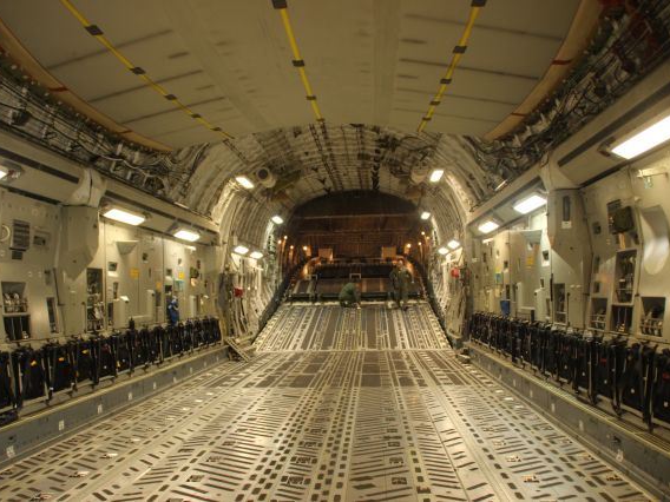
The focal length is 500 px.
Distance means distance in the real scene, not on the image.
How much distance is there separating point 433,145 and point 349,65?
7.07m

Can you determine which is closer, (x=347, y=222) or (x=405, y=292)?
(x=405, y=292)

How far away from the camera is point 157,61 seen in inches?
216

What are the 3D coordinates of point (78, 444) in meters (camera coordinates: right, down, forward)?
(-3.26, 2.47, 6.28)

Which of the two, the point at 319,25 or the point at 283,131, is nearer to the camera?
the point at 319,25

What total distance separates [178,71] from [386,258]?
2354 cm

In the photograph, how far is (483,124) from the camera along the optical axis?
7854mm

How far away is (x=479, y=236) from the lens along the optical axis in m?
13.3

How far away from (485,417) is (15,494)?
5.86 m

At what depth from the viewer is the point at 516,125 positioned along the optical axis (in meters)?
8.29

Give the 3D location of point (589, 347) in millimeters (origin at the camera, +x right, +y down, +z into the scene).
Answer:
(3196, 1209, 6371)

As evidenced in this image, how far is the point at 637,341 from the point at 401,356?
849cm

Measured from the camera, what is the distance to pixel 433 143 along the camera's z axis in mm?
12413

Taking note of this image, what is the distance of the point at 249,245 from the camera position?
17.4m

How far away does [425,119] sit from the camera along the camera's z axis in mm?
7730

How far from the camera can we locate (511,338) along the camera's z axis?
967 cm

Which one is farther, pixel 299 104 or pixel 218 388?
pixel 218 388

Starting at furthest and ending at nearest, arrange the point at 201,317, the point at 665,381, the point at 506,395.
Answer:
the point at 201,317 → the point at 506,395 → the point at 665,381

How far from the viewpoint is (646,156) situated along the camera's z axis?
564cm

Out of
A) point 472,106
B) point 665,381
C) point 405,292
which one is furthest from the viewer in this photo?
point 405,292

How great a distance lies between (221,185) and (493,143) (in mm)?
7072

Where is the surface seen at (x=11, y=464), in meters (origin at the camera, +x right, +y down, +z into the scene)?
(-3.66, 2.42, 5.57)

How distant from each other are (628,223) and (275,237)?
16.8 meters
